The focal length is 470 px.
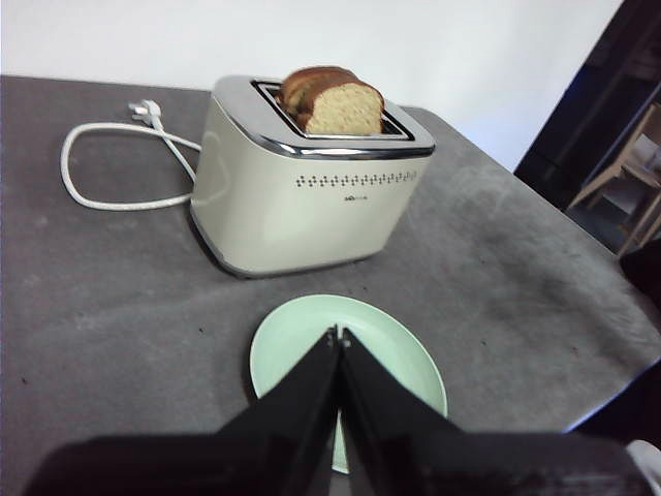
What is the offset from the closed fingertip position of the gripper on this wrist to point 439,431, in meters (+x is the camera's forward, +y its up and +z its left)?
(-0.055, -0.003, -0.017)

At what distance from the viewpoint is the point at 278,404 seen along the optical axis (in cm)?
8.8

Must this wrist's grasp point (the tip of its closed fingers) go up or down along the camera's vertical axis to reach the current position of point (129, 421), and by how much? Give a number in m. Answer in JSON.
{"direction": "down", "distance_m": 0.110}

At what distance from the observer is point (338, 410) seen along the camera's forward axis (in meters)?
0.119

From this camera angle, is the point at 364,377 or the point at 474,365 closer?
the point at 364,377

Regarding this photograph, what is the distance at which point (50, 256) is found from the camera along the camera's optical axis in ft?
1.534

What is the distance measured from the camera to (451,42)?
115.0cm

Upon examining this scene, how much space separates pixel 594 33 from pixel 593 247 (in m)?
0.885

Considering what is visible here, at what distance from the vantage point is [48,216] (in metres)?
0.506

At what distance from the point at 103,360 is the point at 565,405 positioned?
502mm

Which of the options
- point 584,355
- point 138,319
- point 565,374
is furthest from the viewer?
point 584,355

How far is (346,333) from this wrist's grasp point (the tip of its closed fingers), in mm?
8

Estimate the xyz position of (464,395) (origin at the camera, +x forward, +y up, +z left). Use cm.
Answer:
(51.4, -16.1, -13.8)

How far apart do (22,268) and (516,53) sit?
1303 mm

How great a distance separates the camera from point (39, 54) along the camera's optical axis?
0.695 meters

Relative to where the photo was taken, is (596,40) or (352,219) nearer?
(352,219)

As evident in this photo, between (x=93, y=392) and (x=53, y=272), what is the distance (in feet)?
0.465

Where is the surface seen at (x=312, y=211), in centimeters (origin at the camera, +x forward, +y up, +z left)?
(48.5, 3.9, 2.7)

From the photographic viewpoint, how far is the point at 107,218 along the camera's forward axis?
0.534m

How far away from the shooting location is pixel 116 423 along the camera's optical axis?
369 mm

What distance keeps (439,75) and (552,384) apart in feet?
2.888

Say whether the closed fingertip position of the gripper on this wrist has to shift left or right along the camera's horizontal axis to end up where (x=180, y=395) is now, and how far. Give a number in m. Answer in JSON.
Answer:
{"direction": "left", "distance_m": 0.136}

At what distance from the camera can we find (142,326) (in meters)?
0.443

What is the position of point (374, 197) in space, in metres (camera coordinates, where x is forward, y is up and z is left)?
(0.524, 0.057, -0.041)

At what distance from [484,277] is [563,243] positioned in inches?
11.12

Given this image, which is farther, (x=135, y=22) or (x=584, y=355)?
(x=135, y=22)

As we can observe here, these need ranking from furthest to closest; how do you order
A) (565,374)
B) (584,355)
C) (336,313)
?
(584,355) → (565,374) → (336,313)
